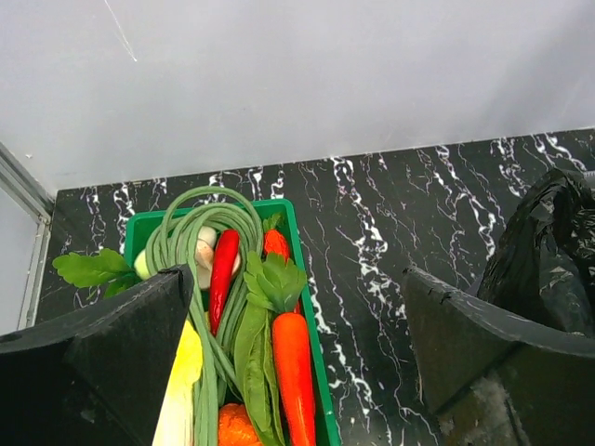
Prompt: what is distance of the green crate near [294, 233] to the camera
Reply in plain English.
Response: Looking through the camera, the green crate near [294, 233] is about 537 millimetres away.

Prompt: I want the one farther from the camera, pixel [157, 62] or pixel [505, 36]. Reply in plain English.
Response: Comparing pixel [505, 36] and pixel [157, 62], the more distant object is pixel [505, 36].

Prompt: Can you tell how far pixel [144, 166] is from the camera? Reply in plain English.
Response: The depth of pixel [144, 166] is 627 millimetres.

